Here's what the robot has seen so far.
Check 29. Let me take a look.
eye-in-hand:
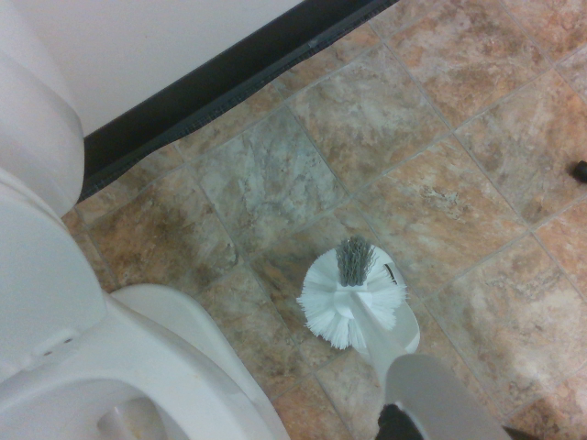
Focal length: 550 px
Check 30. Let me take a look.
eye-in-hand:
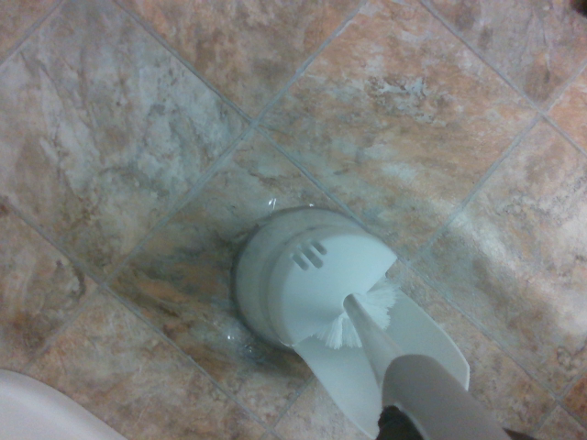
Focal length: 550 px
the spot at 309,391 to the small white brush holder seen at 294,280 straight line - 21 centimetres
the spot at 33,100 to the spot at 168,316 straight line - 23 centimetres
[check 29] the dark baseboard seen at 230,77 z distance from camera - 95 centimetres
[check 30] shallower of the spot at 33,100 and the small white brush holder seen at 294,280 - the small white brush holder seen at 294,280
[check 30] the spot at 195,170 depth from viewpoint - 51 centimetres
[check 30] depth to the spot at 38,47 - 50 centimetres
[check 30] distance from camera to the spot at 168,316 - 51 centimetres
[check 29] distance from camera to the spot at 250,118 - 96 centimetres
